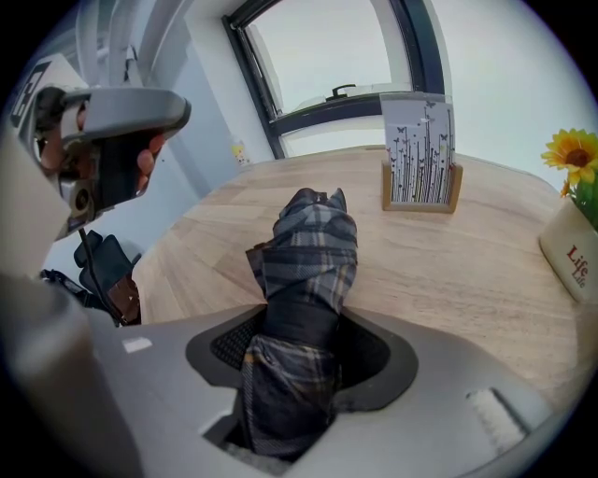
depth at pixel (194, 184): 87.0 centimetres
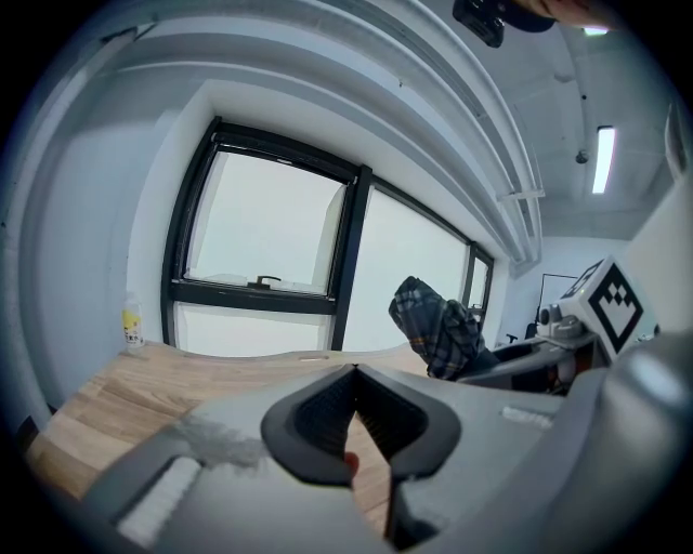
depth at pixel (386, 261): 110.6 centimetres
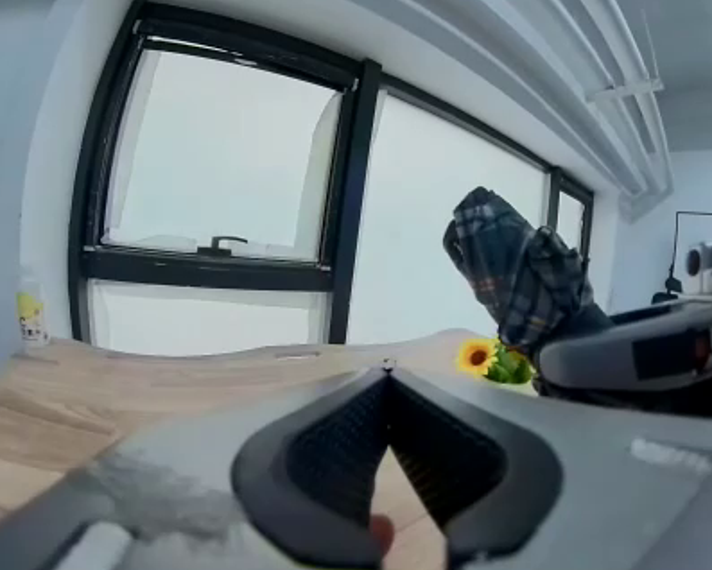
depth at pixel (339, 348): 79.6 centimetres
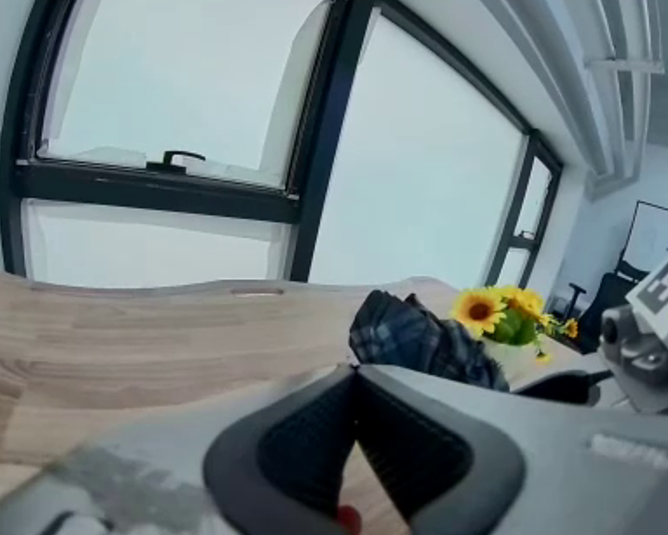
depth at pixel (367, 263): 114.3 centimetres
